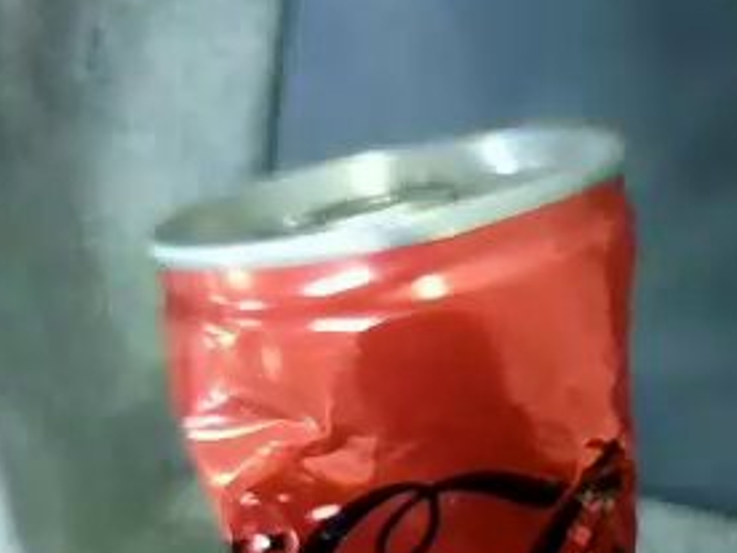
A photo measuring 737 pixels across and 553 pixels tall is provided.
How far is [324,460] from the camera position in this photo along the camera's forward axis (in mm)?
102

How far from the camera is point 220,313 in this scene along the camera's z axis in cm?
10.4

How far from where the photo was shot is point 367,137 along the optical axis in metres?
0.257

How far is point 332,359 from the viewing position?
0.100 m

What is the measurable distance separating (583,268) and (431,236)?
0.017 metres

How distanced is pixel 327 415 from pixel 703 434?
211mm

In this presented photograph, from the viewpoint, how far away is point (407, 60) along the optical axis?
9.62 inches

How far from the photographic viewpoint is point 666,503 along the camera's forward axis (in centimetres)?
29.9

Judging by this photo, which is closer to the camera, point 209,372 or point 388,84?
point 209,372

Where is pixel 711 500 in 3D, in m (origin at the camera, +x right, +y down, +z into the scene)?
(0.109, 0.071, 0.292)

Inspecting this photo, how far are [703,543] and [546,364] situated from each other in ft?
0.730

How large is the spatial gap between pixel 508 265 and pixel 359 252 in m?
0.015

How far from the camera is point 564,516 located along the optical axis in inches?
4.02

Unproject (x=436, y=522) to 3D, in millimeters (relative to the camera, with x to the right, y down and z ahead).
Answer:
(7, 26, 101)

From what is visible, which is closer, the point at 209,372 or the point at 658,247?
the point at 209,372

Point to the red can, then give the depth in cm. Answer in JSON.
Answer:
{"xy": [420, 466], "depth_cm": 10.0}

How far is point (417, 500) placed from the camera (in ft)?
0.332
